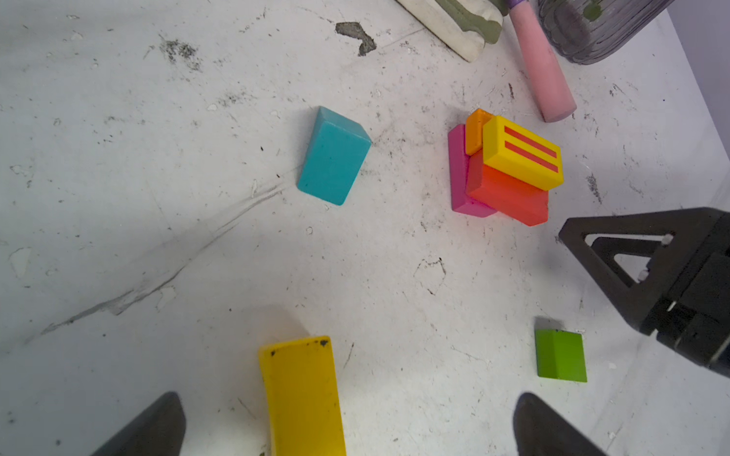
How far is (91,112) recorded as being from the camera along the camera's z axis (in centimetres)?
15.4

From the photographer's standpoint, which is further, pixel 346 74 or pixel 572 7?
pixel 572 7

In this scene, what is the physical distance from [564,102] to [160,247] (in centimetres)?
32.6

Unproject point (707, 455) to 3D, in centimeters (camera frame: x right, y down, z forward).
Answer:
(28.7, 17.8, 29.0)

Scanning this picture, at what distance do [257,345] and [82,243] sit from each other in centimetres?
8.8

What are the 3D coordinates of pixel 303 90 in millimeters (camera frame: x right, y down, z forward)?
(-40, -82, 209)

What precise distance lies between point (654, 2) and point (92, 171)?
452 millimetres

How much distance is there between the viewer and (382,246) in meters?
0.205

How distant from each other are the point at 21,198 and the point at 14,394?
0.074 metres

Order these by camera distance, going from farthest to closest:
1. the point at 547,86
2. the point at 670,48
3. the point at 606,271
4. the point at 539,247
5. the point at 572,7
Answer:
the point at 670,48 > the point at 572,7 > the point at 547,86 > the point at 539,247 > the point at 606,271

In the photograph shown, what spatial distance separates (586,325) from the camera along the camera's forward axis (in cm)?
26.8

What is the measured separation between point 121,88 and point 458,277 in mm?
220

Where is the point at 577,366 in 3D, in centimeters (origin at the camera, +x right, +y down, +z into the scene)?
(14.3, 8.7, 22.9)

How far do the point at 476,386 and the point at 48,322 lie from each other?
0.220 m

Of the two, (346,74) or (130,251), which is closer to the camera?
(130,251)

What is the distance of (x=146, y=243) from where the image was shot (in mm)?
150

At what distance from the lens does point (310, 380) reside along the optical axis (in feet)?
0.456

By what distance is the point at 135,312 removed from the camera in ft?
0.466

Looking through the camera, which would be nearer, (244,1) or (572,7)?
(244,1)

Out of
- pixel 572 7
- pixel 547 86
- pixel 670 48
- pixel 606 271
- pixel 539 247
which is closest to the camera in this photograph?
pixel 606 271

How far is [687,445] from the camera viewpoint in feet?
0.927

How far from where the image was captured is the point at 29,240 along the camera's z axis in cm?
13.2

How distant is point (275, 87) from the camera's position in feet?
0.661
